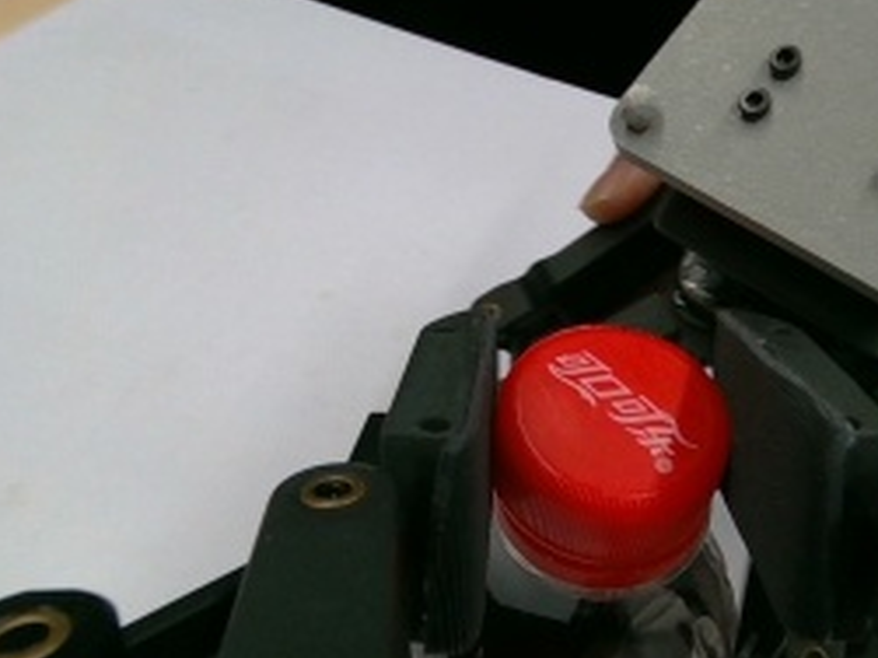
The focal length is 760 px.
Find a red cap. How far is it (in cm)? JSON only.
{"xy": [610, 411], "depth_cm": 9.4}
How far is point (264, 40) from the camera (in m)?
0.497
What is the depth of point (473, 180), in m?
0.449
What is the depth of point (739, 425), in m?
0.099
